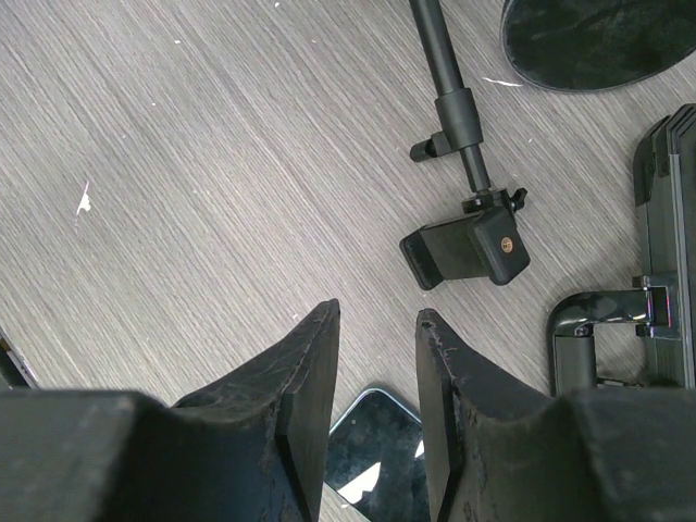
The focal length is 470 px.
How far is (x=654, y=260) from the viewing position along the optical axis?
0.257 metres

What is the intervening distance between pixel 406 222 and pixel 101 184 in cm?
21.2

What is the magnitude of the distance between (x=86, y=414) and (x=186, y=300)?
30.4 cm

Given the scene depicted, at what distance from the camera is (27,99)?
0.347 metres

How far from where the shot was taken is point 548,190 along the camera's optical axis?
0.293 metres

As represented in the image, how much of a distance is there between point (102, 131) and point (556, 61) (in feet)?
0.989

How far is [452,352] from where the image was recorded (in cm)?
10.0

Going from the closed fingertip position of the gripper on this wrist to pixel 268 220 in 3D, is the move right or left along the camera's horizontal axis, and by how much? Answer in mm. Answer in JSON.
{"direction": "left", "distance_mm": 61}

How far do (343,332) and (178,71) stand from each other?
0.211 metres

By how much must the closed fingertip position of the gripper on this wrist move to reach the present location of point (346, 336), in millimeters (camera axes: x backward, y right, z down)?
(-160, -9, 32)

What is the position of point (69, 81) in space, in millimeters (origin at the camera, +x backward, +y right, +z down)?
(-342, -194, -126)

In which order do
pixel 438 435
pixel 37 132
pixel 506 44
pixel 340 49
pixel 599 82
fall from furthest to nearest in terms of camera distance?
pixel 37 132 > pixel 340 49 > pixel 599 82 > pixel 506 44 > pixel 438 435

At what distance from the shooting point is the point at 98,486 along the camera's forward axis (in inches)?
1.28

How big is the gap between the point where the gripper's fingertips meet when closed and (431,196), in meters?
0.171

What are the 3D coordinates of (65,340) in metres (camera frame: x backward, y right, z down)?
(-0.338, -0.194, 0.055)

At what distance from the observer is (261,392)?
3.19 inches

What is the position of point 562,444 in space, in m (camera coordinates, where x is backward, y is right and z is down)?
(-0.035, 0.017, 0.014)

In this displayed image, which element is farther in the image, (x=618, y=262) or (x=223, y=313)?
(x=223, y=313)

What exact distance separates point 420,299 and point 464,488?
0.242 metres

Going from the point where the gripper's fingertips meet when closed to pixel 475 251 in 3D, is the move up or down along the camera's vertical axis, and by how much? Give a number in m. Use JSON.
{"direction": "up", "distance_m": 0.022}

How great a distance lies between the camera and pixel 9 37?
35.0 cm

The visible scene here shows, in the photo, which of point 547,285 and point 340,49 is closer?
point 547,285

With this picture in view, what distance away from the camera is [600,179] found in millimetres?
288

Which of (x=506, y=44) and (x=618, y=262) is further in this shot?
(x=618, y=262)

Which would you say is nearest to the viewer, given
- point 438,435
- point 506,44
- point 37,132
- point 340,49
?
point 438,435

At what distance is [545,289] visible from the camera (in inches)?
11.46

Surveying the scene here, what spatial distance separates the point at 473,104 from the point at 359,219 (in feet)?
0.329
